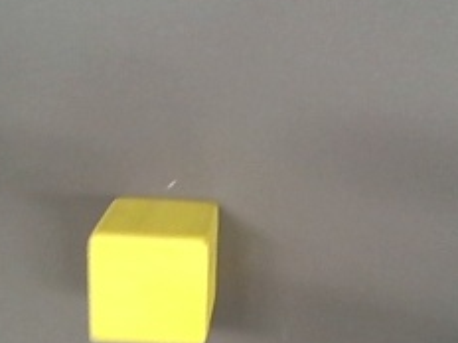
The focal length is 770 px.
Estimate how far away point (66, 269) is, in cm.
37.2
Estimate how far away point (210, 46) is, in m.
0.336
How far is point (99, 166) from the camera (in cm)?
35.6
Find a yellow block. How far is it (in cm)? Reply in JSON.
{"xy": [154, 247], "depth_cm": 31.0}
